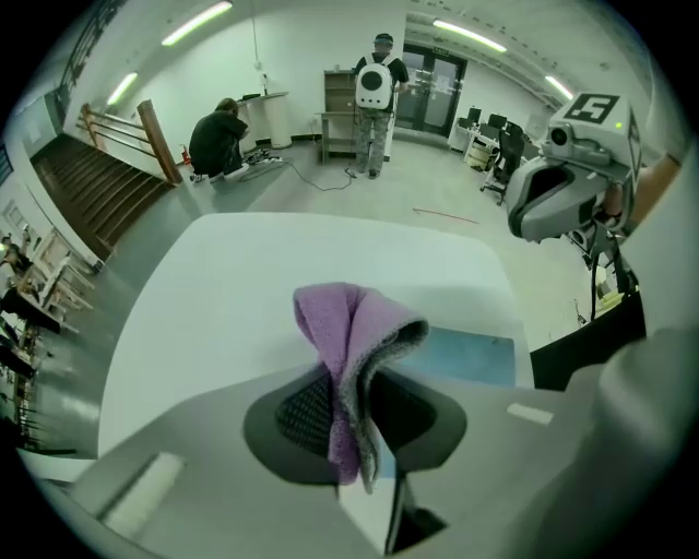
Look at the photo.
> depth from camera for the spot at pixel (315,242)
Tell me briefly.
It's about 24.9 cm away.
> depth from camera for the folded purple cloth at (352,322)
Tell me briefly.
It's about 9.6 cm away.
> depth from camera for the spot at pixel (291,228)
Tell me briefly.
It's about 26.6 cm away.
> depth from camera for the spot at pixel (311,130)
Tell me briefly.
It's about 193.6 cm away.
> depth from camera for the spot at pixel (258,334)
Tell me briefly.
It's about 17.0 cm away.
